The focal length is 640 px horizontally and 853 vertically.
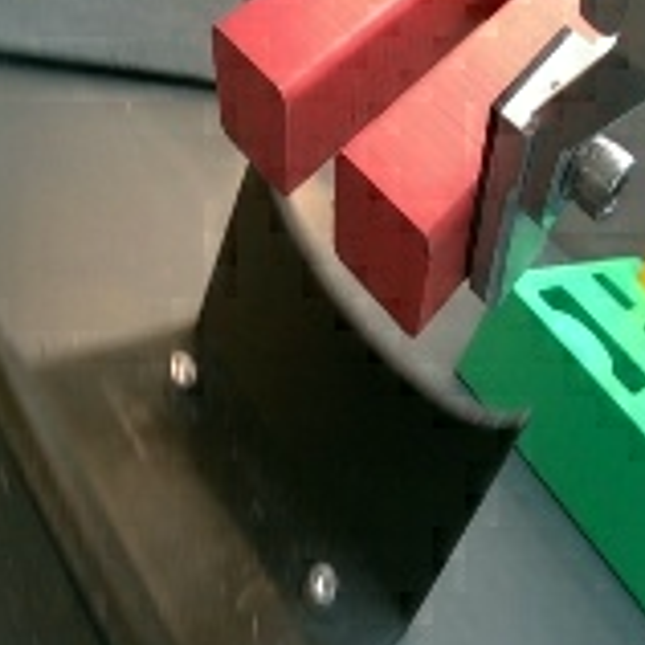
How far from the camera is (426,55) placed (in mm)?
155

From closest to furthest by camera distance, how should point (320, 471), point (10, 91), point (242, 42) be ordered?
point (242, 42), point (320, 471), point (10, 91)

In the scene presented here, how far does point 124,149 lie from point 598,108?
11.02 inches

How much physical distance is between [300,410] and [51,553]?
86 millimetres

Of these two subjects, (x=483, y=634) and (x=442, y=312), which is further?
(x=442, y=312)

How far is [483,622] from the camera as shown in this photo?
238 mm

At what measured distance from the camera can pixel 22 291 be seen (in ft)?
0.776

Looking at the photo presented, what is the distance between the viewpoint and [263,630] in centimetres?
18.6

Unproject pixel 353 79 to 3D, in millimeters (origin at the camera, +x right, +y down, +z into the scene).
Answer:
(7, -40, 139)

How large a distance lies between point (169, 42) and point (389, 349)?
272 millimetres

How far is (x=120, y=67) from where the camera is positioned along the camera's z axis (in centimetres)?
38.1

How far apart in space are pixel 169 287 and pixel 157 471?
0.089m

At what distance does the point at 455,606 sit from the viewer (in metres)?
0.237

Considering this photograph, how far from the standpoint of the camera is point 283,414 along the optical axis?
23.5 cm

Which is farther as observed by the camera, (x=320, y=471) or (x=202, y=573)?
(x=320, y=471)

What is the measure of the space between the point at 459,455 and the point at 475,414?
0.44 inches

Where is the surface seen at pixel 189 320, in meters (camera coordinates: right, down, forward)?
(-0.055, -0.001, 0.270)

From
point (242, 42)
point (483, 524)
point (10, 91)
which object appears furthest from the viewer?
point (10, 91)

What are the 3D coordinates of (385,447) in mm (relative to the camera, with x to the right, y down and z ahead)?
(21, 30, 208)

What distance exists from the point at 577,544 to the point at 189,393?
0.189 m

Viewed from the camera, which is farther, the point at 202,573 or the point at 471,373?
the point at 471,373

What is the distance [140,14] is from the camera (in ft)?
1.283

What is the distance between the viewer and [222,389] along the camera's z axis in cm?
24.1
